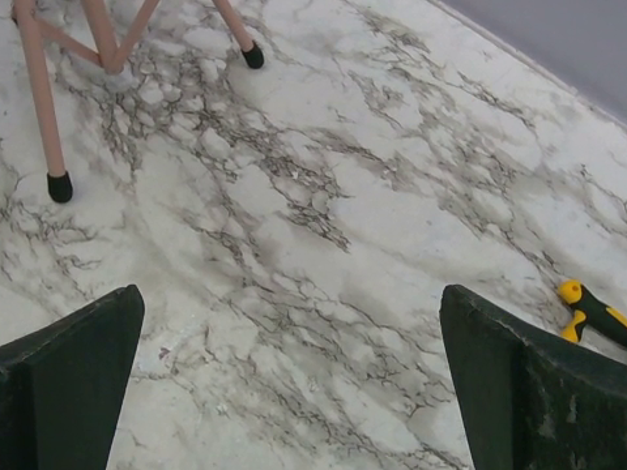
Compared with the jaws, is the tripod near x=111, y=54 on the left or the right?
Left.
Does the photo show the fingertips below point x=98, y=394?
No.
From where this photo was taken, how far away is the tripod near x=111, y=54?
466 mm.
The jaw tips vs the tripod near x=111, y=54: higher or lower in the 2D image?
Lower.
